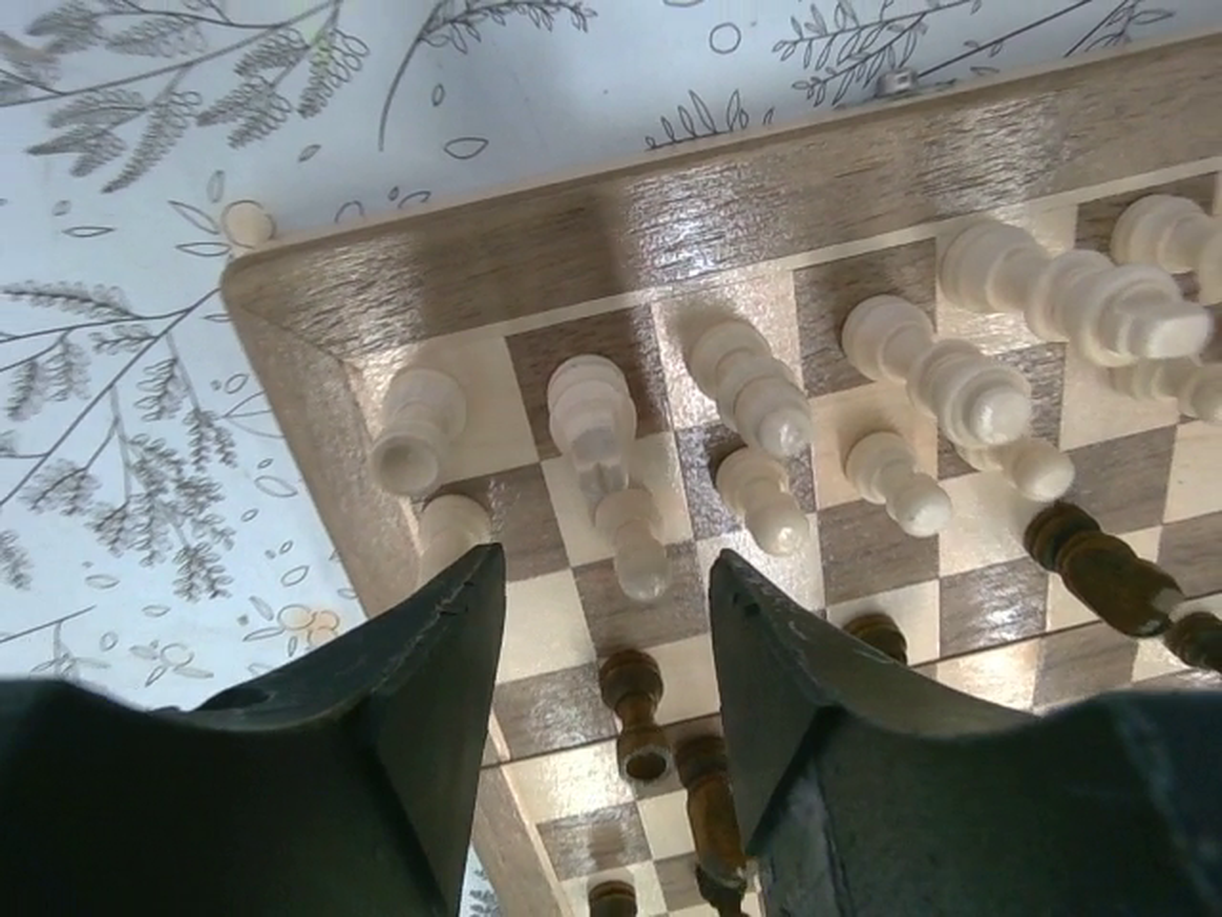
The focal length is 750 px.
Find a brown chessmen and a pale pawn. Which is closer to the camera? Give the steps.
Brown chessmen: pixel (631, 679), depth ≈ 18.7 cm
Pale pawn: pixel (881, 467), depth ≈ 16.6 cm
Comparison: 16.6 < 18.7
Closer: pale pawn
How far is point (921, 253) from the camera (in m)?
0.15
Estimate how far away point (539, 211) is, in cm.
14.3
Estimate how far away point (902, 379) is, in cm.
14.8
